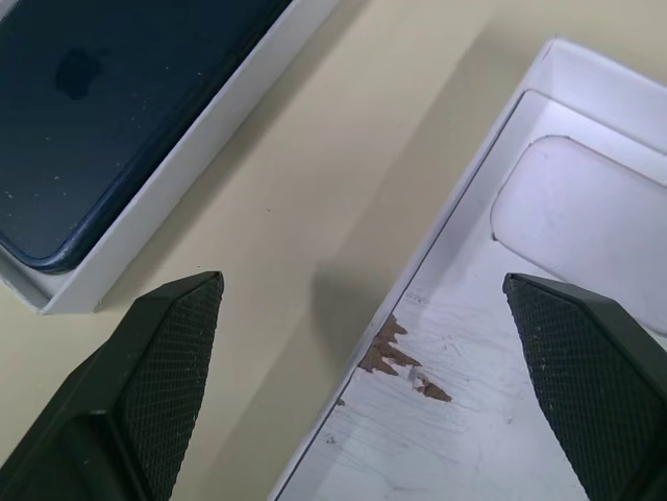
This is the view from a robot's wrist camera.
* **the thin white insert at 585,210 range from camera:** 5.3 in
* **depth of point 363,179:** 5.6 in
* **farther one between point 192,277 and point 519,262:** Point 519,262
